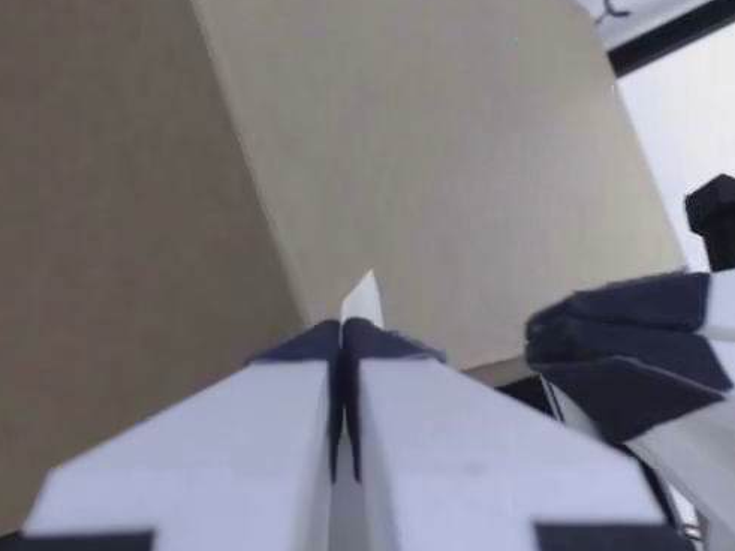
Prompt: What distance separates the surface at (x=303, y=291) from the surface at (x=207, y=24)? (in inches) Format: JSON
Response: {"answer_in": 2.0}

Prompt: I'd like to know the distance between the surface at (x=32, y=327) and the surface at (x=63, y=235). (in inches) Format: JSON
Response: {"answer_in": 0.9}

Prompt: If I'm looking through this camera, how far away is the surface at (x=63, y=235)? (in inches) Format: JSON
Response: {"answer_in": 7.5}

